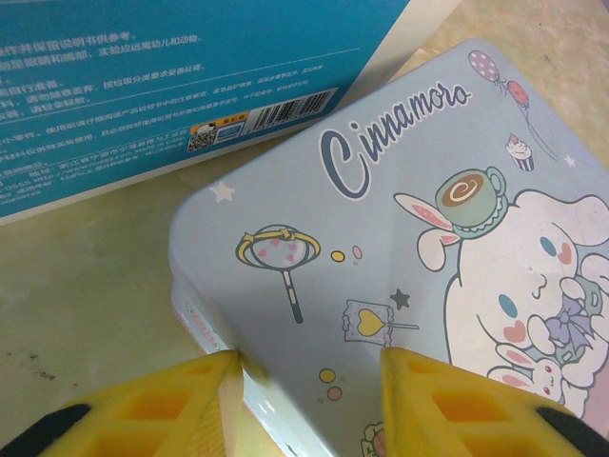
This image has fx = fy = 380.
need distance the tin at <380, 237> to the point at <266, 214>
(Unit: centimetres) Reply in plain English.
Measured in 3D, the distance from the tin at <380, 237> to the point at <266, 214> is 3.3 centimetres.
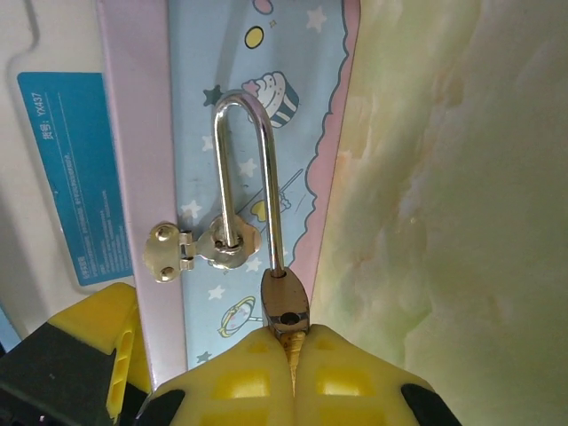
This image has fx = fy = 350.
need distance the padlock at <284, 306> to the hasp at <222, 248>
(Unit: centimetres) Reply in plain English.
Measured in 3D, the distance from the padlock at <284, 306> to the hasp at <222, 248> is 3.3 centimetres.
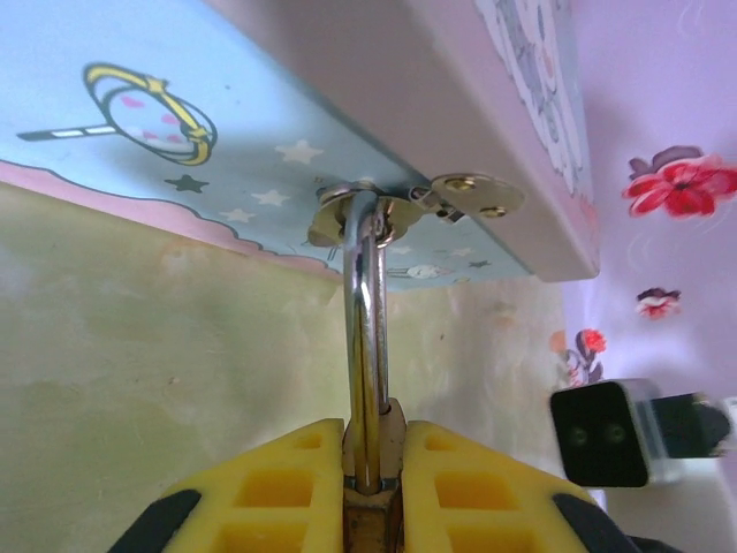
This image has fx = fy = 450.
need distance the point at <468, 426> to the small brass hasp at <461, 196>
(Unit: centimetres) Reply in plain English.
Measured in 3D, the distance from the point at <468, 426> to the small brass hasp at <461, 196> is 19.4 centimetres.
